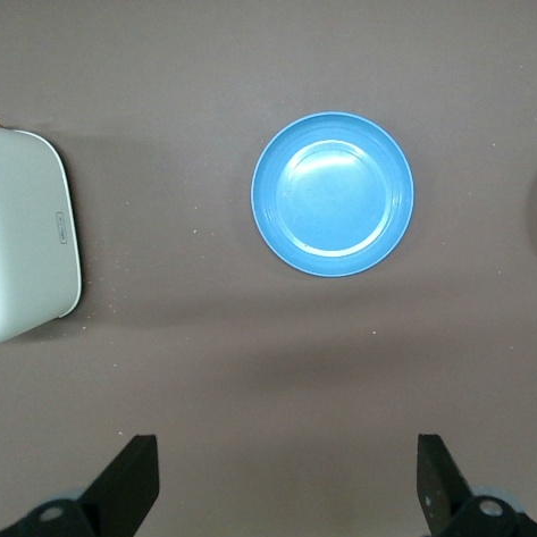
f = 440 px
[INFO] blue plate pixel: (333,193)
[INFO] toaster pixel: (13,250)
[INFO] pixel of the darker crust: Not in frame.
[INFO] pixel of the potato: Potato not visible.
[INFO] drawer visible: 0.
